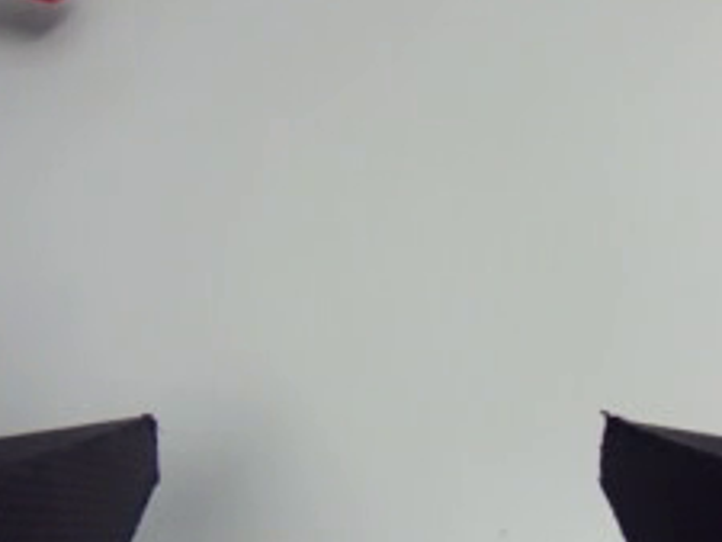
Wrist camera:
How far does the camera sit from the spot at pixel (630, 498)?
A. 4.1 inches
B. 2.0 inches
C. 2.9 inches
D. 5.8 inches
A.
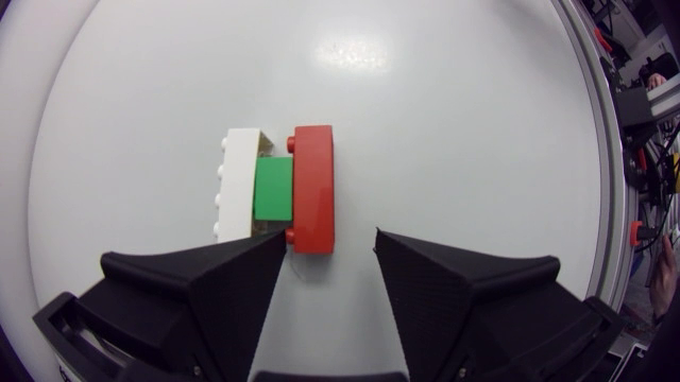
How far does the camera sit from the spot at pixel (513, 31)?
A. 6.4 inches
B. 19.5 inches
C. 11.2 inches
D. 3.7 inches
A.
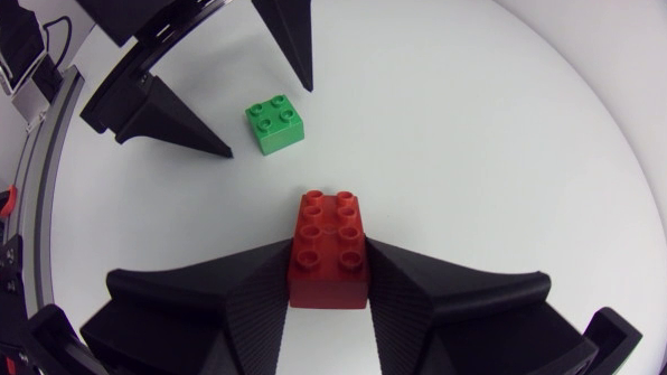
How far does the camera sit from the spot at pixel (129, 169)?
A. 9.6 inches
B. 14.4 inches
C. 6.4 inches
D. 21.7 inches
C.
